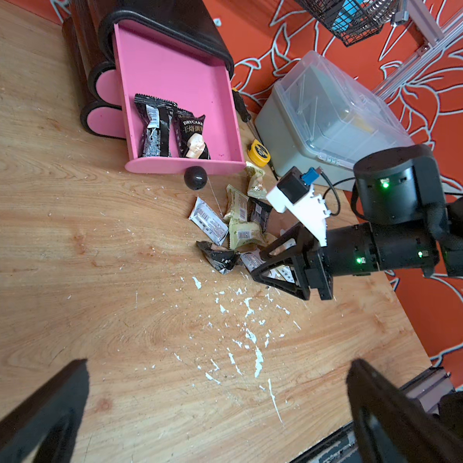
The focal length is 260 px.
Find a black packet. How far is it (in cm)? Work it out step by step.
Position in the image: (157, 110)
Endpoints: (154, 155), (155, 97)
Apparent span = sqrt((155 - 154)^2 + (155 - 97)^2) = 58 px
Actual span: about 7.3 cm
Distance = focal length * actual span / apparent span = 260 * 7.3 / 58 = 32.7 cm
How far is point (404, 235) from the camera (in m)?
0.267
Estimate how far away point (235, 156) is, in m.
0.393
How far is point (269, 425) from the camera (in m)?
0.334
